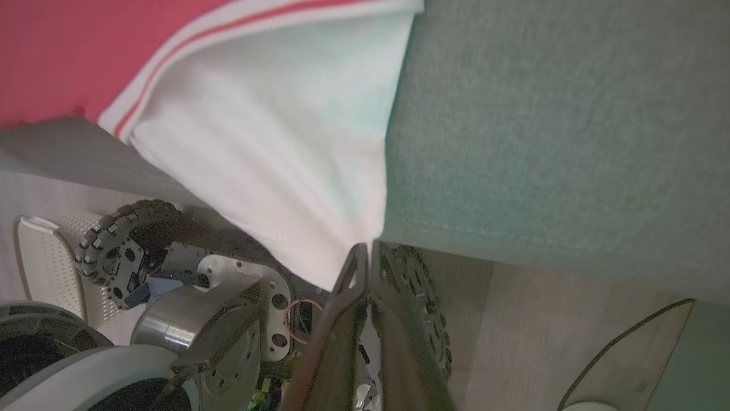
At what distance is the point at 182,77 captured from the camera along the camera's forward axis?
0.119 meters

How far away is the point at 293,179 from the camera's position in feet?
0.390

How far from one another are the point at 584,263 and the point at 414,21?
0.128 meters

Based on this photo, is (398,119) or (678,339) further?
(678,339)

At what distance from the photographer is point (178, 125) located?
12.5 centimetres

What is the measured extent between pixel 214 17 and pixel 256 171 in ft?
0.206

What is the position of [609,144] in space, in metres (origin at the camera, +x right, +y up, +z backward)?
(0.095, 0.032, -0.106)

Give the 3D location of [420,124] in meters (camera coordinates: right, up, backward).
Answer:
(0.023, 0.043, -0.118)

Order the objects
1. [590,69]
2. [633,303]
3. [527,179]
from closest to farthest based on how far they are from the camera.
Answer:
[590,69] < [527,179] < [633,303]

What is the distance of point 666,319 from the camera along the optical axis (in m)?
0.543

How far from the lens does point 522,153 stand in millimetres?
116

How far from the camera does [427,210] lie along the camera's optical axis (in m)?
0.139

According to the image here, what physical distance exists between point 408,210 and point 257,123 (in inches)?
3.14

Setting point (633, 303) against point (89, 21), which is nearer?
point (89, 21)

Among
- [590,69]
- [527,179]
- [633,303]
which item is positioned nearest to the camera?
[590,69]

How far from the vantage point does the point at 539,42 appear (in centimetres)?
9.9

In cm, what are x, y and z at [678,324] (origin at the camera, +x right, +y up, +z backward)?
(65.1, -20.0, -54.9)

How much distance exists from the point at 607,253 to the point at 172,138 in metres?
0.204

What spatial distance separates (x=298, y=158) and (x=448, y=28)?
0.076 meters

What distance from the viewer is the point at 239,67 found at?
117 millimetres

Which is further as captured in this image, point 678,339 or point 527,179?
point 678,339

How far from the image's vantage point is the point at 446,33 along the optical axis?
10.4cm
